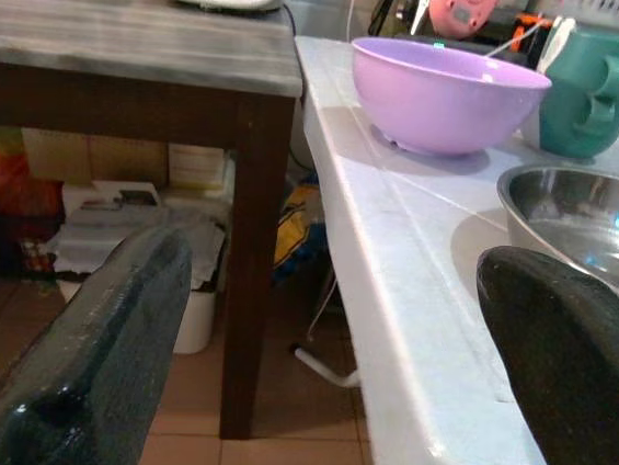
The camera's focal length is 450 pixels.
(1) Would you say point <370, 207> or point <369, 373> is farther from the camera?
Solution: Point <370, 207>
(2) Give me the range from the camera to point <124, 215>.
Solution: 96.9 cm
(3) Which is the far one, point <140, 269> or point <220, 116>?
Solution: Point <220, 116>
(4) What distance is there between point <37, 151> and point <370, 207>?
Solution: 96.8 cm
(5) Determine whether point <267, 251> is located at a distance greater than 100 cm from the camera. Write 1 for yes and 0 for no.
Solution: 0
